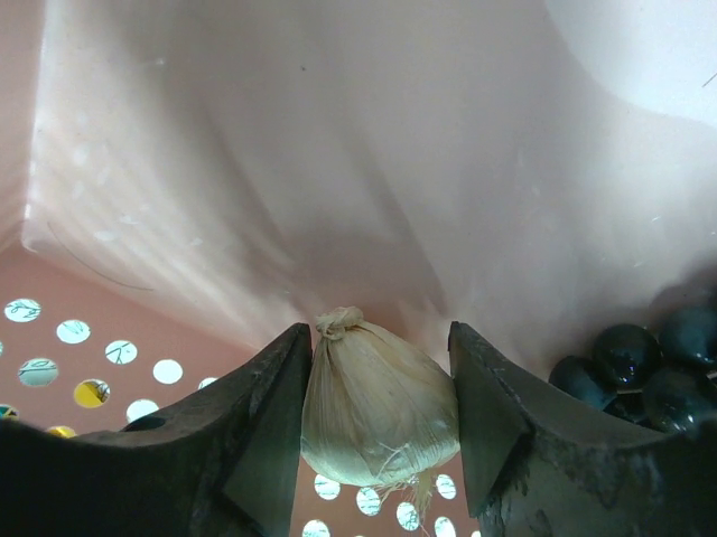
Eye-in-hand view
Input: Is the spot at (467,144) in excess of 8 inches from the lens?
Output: No.
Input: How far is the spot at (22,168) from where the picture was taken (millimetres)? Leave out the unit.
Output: 140
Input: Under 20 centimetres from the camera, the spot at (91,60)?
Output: Yes.
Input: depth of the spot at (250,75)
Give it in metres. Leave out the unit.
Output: 0.117
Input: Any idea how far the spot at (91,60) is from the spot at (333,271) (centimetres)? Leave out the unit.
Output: 8.2
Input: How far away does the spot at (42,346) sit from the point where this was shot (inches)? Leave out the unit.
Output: 5.5
